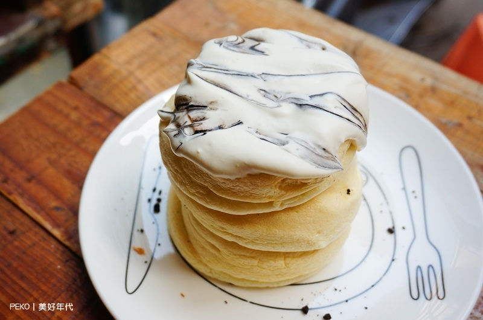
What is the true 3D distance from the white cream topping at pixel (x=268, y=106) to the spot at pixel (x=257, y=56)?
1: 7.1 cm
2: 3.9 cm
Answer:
2: 3.9 cm
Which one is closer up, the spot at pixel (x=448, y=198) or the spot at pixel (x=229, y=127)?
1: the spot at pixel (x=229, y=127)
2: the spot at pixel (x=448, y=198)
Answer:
1: the spot at pixel (x=229, y=127)
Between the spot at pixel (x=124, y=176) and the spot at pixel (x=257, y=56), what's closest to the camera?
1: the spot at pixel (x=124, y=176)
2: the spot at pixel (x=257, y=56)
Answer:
2: the spot at pixel (x=257, y=56)
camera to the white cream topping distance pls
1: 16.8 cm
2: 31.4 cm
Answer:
2: 31.4 cm
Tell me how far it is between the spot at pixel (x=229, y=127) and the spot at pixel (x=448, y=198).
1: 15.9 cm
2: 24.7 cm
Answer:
1: 15.9 cm
